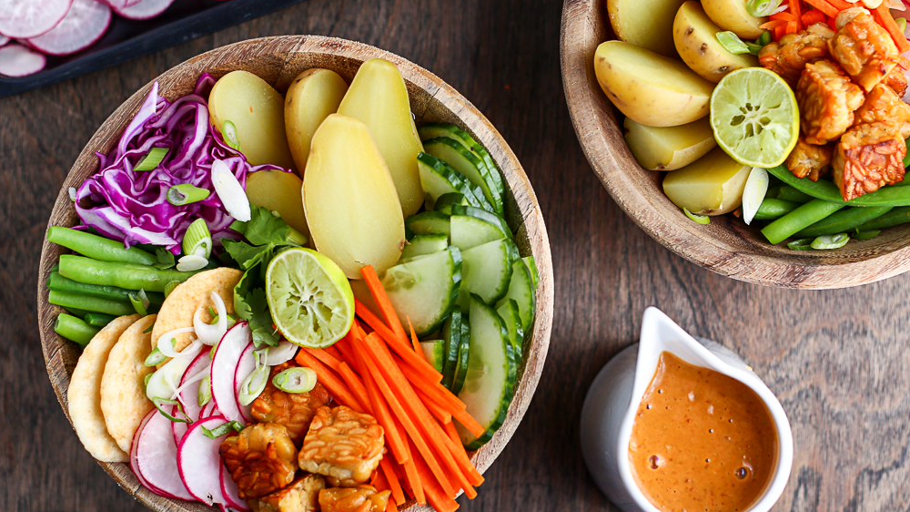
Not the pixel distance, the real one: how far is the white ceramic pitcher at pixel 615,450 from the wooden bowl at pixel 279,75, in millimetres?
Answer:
244
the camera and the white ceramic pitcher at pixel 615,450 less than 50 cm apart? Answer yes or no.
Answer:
yes
